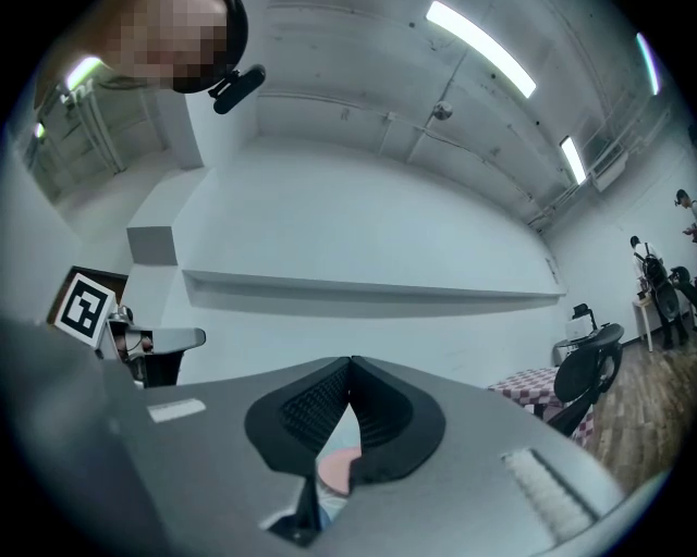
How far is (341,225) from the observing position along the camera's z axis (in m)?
0.970

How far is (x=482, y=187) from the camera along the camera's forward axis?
1.923 metres

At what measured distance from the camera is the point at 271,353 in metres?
0.717

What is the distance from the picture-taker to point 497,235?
158.1 cm

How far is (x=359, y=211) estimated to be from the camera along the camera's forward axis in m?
1.072

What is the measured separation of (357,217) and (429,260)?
558 mm

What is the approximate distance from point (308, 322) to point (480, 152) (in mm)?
2894

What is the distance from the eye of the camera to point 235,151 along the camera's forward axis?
1.046 meters

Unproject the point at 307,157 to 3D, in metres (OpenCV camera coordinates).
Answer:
(-0.397, -1.066, 1.262)

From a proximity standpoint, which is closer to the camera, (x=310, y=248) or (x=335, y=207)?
(x=310, y=248)

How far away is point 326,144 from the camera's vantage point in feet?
4.808

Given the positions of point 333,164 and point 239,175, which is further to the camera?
point 333,164

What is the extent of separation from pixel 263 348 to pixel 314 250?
564 mm

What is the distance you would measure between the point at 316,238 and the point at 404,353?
0.826 m

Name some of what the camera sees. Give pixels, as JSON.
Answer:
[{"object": "pink plate", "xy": [339, 469]}]

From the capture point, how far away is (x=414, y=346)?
913 millimetres

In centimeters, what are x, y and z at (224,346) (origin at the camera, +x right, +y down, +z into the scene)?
(-63.6, 35.6, 66.4)

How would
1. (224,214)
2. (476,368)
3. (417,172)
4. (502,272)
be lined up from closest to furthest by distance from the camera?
(224,214)
(476,368)
(502,272)
(417,172)
